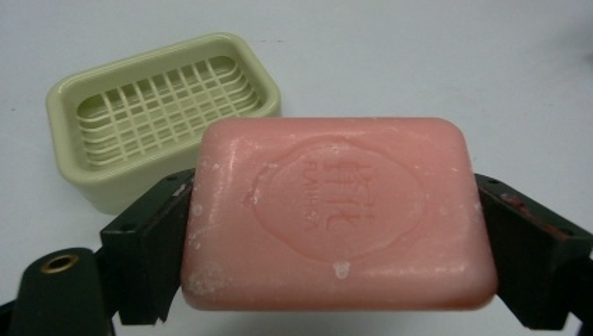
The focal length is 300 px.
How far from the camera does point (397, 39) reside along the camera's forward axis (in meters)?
0.26

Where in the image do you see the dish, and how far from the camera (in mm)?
(161, 111), 190 mm

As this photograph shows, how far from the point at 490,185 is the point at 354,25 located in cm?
22.9

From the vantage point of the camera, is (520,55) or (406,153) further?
(520,55)

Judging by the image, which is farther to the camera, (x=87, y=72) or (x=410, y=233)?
(x=87, y=72)

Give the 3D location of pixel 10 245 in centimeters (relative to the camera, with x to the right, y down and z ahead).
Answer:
(-15.0, 4.1, 15.9)

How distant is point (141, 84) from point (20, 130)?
8.5 cm

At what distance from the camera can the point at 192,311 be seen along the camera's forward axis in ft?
0.48

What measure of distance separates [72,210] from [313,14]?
240mm

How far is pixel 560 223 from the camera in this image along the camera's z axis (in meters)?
0.06

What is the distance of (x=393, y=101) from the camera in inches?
8.74

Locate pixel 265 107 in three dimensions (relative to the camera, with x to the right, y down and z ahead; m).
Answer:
(-0.018, -0.035, 0.172)

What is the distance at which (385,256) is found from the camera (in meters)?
0.07

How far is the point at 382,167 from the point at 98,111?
18.6cm

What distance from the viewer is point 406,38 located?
0.26m

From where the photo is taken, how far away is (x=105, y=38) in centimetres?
24.6

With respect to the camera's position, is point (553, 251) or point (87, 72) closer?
point (553, 251)

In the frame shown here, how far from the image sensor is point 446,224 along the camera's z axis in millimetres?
72
